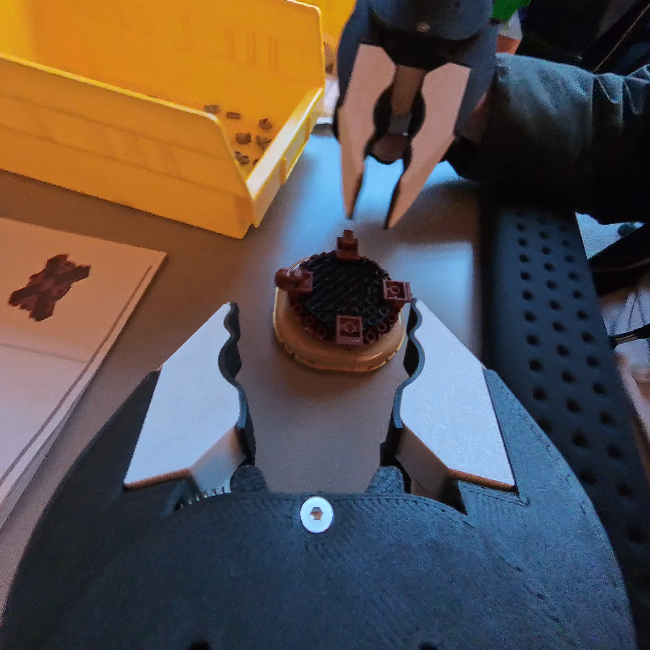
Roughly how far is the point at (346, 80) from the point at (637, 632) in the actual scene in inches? about 12.9 inches
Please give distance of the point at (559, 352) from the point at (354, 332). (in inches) about 6.3 inches
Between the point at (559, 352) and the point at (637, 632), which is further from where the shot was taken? the point at (559, 352)
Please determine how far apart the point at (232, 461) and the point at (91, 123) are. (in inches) about 8.9 inches
